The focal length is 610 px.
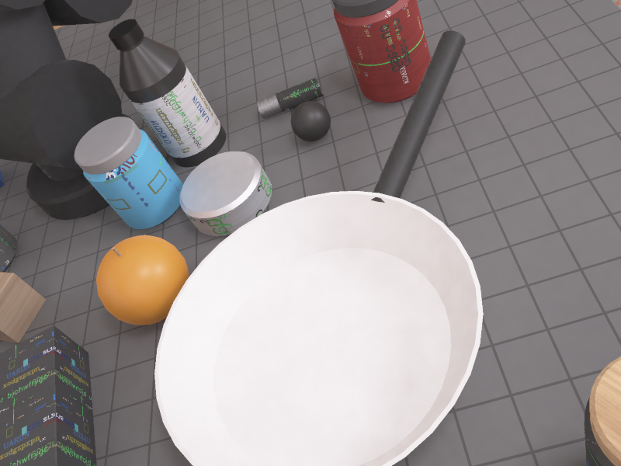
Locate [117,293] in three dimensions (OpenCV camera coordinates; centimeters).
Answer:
(-15.5, 4.8, 49.3)

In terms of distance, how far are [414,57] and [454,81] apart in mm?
53

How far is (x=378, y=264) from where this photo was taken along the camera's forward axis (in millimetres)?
491

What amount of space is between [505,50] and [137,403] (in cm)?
47.4

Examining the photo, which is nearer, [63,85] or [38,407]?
[38,407]

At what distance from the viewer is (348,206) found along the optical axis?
498 mm

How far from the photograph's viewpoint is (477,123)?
55.8 centimetres

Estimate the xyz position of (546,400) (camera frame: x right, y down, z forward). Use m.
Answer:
(0.147, 0.105, 0.384)

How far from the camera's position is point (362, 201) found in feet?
1.608

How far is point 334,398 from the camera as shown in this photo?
43.1 centimetres

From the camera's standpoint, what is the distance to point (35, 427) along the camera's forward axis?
0.449m

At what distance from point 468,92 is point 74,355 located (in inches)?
16.92

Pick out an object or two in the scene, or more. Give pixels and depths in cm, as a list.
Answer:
- battery (289,98): 65.5 cm
- ball (310,121): 59.2 cm
- bottle (167,96): 60.1 cm
- jar (129,172): 56.8 cm

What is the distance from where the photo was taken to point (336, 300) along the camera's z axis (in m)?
0.483

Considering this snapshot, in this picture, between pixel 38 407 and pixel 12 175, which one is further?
pixel 12 175

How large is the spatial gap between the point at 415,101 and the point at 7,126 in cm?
39.8

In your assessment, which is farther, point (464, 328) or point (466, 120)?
point (466, 120)

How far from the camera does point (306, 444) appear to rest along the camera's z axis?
41.7 centimetres
